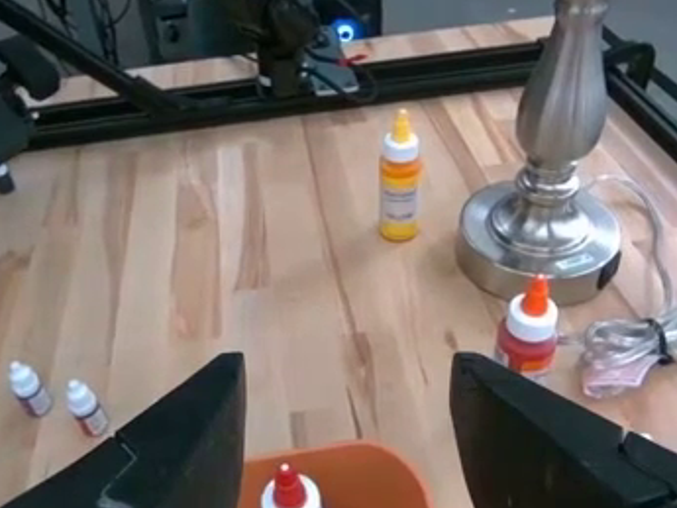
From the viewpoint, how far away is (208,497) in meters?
0.076

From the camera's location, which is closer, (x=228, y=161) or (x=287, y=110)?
(x=228, y=161)

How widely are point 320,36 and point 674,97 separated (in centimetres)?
206.6

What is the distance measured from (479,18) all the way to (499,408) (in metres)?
3.031

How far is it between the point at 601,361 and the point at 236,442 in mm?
384

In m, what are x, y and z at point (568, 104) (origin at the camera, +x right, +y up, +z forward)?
(0.152, 0.099, 0.439)

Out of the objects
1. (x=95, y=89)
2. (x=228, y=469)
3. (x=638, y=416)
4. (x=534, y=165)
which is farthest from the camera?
(x=95, y=89)

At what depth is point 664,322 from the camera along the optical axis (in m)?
0.447

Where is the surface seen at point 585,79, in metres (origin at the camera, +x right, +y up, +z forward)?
(0.161, 0.114, 0.431)

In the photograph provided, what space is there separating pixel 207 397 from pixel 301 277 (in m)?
0.457

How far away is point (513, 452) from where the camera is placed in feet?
0.290

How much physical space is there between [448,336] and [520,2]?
2.872m

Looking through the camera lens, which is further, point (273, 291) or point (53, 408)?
point (273, 291)

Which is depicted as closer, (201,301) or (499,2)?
(201,301)

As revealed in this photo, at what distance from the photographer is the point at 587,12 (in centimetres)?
40.0

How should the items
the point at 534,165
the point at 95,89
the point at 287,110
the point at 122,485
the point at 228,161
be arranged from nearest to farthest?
the point at 122,485
the point at 534,165
the point at 228,161
the point at 287,110
the point at 95,89

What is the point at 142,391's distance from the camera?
0.457 m

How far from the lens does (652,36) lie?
2757 mm

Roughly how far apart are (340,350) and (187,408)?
0.404m

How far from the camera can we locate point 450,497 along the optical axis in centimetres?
38.8

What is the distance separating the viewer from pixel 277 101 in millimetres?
744

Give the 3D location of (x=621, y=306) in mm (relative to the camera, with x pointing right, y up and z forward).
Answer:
(216, -41, 500)

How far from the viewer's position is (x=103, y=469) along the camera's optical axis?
0.212 feet
